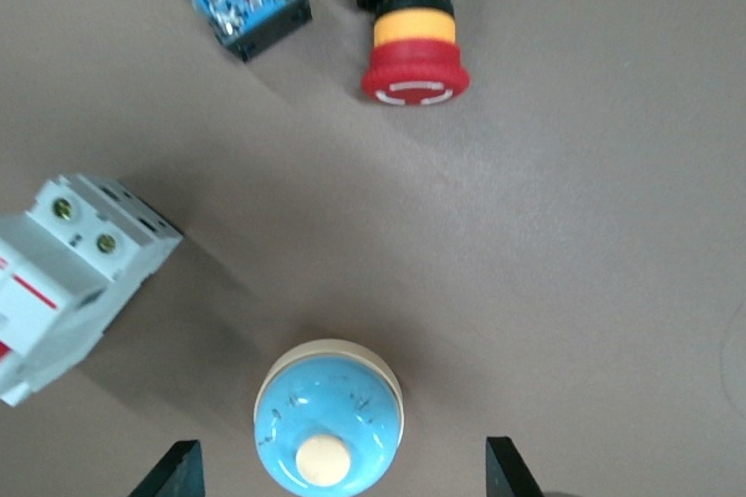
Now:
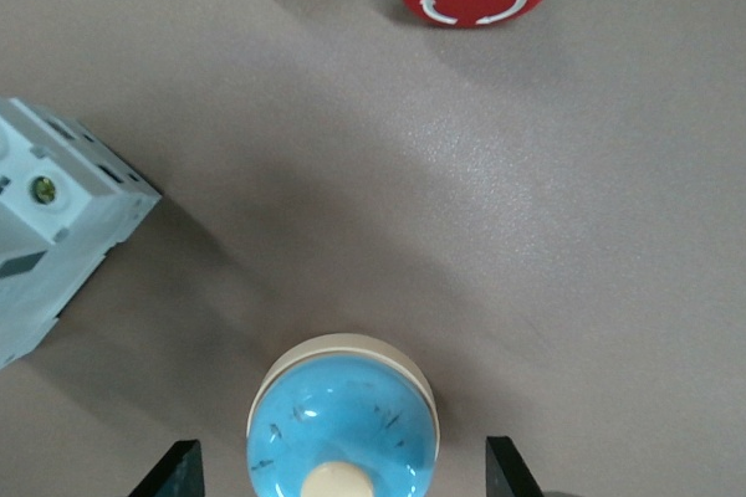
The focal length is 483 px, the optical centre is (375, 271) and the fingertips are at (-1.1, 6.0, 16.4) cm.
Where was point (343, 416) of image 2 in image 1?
[326, 401]
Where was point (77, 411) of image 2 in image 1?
[119, 407]
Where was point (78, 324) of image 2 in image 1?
[119, 338]
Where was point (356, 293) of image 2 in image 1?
[336, 308]
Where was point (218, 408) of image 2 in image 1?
[230, 400]
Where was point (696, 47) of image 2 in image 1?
[590, 115]
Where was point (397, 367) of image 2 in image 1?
[367, 363]
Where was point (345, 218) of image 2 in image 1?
[325, 250]
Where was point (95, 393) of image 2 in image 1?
[132, 391]
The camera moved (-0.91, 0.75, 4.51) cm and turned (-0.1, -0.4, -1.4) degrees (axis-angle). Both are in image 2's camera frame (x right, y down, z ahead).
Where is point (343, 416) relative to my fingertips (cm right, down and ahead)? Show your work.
Match in image 1: (326, 401)
Lens distortion: small
Corrected for the turn = (326, 401) rotated by (0.1, 0.4, 1.4) degrees = (326, 399)
Parallax in x = 326 - 343 = -17 px
Pixels from centre = 326 - 375 = -49 px
Depth = (focal length * move right - pixels from centre * move ahead) / parallax = (483 * (-0.91) - (-49) * 4.51) / (-17) = (-439.53 - (-220.99)) / (-17) = -218.54 / (-17) = 12.9 cm
Right of the camera = (x - centre x) * depth / focal length = (343 - 375) * 12.9 / 483 = -0.9 cm
Down from the camera = (y - centre y) * depth / focal length = (416 - 271) * 12.9 / 483 = 3.9 cm
Offset = (right, down, depth) - fingertips = (-0.9, 3.9, 12.9) - (-1.1, 6.0, 16.4) = (0.2, -2.1, -3.5) cm
Would closing now pinch that exact spot? no
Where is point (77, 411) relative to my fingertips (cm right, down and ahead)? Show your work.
Match in image 1: (119, 407)
Lens distortion: small
Corrected for the turn = (119, 407) rotated by (0.1, 0.4, 1.4) degrees = (120, 399)
Parallax in x = 120 - 77 = 43 px
Pixels from centre = 120 - 375 = -255 px
Depth = (focal length * move right - pixels from centre * move ahead) / parallax = (483 * (-0.91) - (-255) * 4.51) / 43 = (-439.53 - (-1150.05)) / 43 = 710.52 / 43 = 16.5 cm
Right of the camera: about -10.3 cm
Down from the camera: about 4.9 cm
Offset = (right, down, depth) - fingertips = (-10.3, 4.9, 16.5) - (-1.1, 6.0, 16.4) = (-9.2, -1.1, 0.1) cm
Would closing now pinch that exact spot? no
